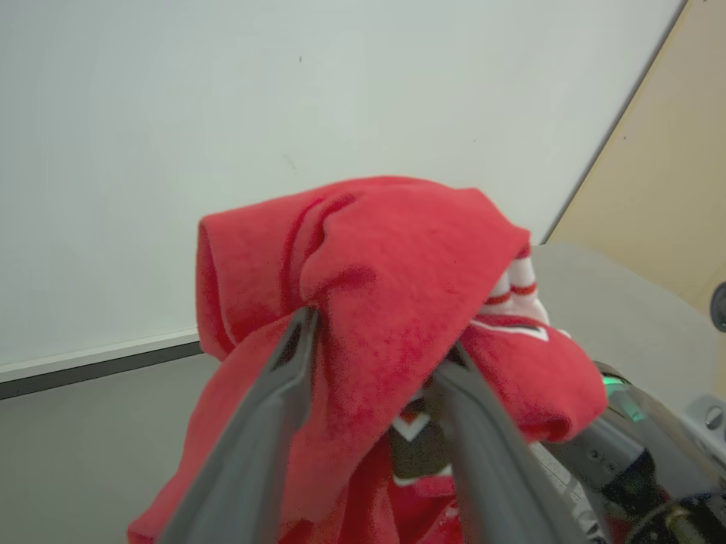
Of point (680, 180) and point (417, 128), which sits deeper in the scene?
point (680, 180)
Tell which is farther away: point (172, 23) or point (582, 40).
point (582, 40)
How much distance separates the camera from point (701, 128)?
109.7cm
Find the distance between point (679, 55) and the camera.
112.2cm
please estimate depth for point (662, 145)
119.1cm
